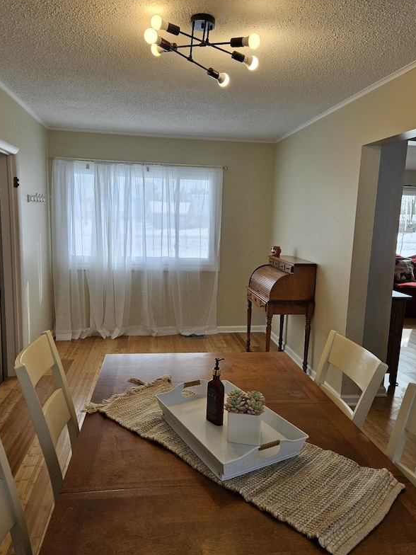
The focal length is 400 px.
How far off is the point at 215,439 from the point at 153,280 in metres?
3.81

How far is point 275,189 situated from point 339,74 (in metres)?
2.43

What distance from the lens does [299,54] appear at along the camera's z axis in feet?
7.62

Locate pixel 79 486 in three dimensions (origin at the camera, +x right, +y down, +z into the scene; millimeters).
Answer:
(-353, 575, 1097)

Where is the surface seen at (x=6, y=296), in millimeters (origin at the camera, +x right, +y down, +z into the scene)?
(-1779, 166, 3539)

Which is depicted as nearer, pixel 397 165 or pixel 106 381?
pixel 106 381

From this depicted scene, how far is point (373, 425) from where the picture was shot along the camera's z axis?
2971mm

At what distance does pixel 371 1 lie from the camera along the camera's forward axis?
172 cm

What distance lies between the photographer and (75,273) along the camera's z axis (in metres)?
4.80

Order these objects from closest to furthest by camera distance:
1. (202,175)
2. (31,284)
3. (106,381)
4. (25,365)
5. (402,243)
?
(25,365) < (106,381) < (31,284) < (202,175) < (402,243)

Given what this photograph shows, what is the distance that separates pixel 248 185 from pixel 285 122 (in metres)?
1.17

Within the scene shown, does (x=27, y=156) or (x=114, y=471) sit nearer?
(x=114, y=471)

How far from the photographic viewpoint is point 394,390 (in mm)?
3569

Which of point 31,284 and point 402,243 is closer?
point 31,284

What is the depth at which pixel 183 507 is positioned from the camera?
40.5 inches

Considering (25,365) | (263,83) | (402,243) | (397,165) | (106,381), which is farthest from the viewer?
(402,243)

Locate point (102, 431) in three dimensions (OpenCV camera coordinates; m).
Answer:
(-0.36, 0.53, 1.39)

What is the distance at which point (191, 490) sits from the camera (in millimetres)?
1092

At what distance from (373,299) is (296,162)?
174 cm

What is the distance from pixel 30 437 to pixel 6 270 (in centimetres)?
151

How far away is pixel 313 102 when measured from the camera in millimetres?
3281

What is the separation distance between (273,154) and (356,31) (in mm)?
3087

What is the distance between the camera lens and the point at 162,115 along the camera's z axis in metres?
3.83
